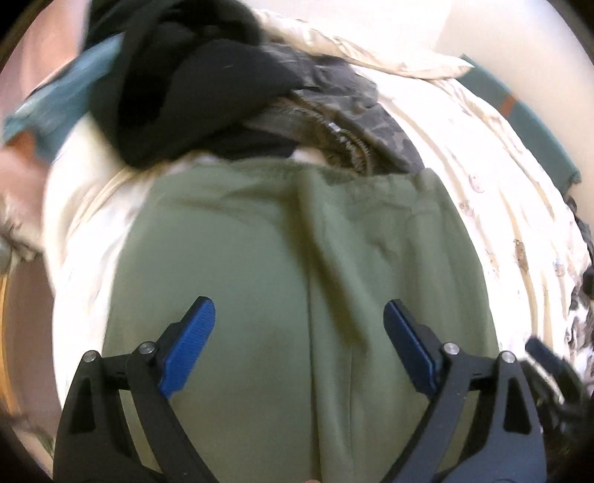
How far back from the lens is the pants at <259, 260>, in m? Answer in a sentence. I'd estimate 0.192 metres.
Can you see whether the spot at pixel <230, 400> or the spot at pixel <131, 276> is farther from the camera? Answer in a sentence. I'd go with the spot at pixel <131, 276>.
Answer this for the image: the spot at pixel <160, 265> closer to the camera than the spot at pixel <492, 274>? yes
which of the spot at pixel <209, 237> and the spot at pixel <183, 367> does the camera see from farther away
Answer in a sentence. I think the spot at pixel <209, 237>.
